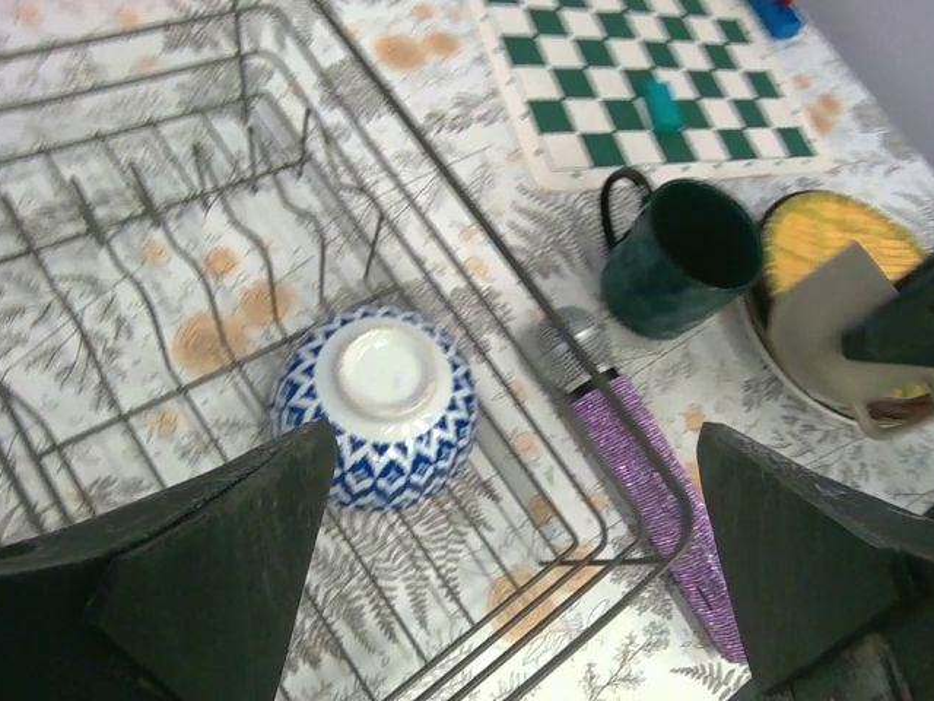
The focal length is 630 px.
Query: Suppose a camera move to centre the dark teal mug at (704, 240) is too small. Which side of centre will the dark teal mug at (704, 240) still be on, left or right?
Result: right
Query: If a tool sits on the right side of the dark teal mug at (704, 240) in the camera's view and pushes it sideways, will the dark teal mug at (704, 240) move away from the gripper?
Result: no
